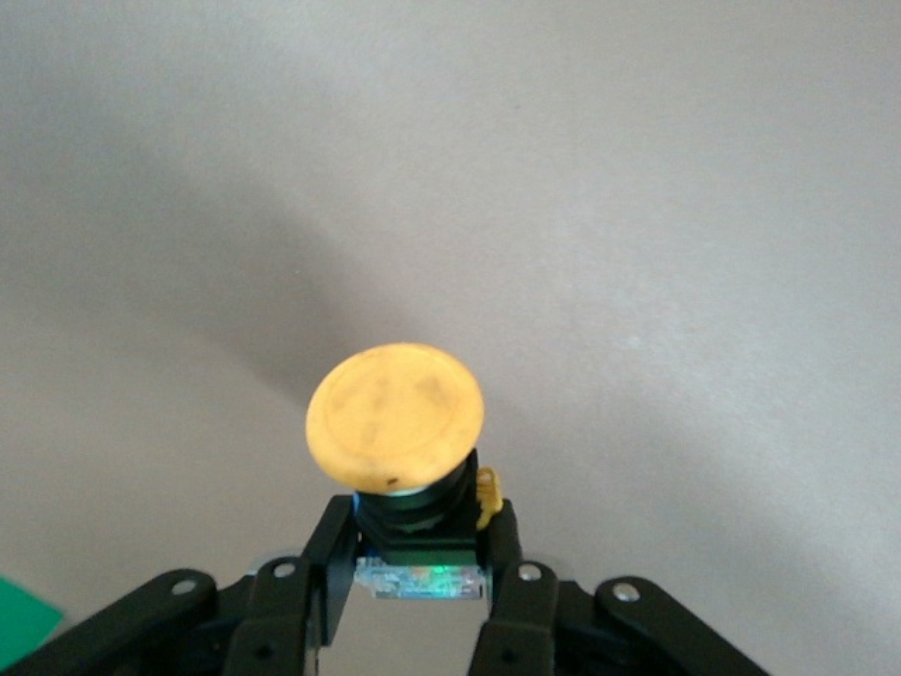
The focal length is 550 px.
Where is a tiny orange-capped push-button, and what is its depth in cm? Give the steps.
Location: (396, 416)
Edges: (307, 435), (481, 400)
Span in pixels = sqrt((481 - 307)^2 + (435 - 400)^2) = 177 px
Actual span ≈ 3.7 cm
Distance = focal length * actual span / span in pixels = 550 * 3.7 / 177 = 11.5 cm
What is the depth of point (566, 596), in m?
0.116
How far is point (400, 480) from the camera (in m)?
0.107
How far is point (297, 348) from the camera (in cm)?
24.8
